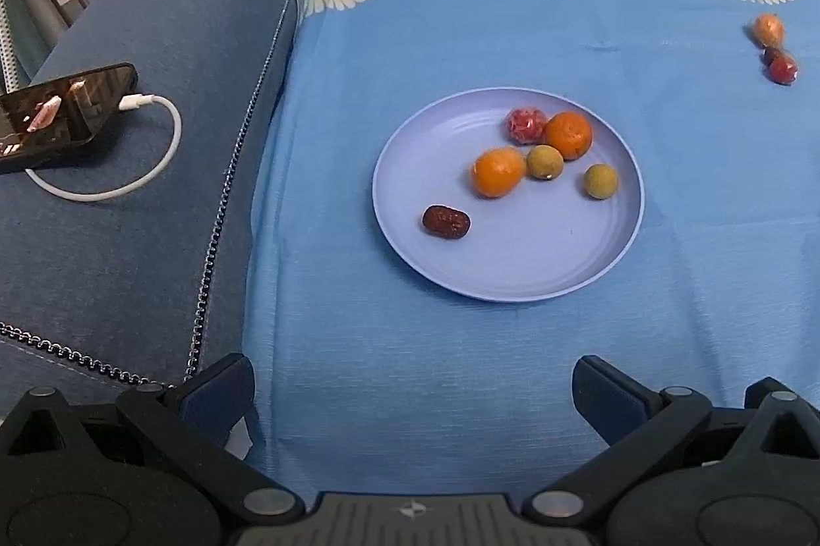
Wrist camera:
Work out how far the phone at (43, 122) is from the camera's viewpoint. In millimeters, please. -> ~239 millimeters
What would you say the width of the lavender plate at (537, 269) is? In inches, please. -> ~7.8 inches
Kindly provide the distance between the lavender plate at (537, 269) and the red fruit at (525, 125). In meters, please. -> ~0.118 meters
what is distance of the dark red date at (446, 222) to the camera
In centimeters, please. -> ~34.0 centimeters
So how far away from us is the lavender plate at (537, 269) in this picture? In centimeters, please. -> ~32.9 centimeters
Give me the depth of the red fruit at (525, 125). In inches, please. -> ~14.7 inches
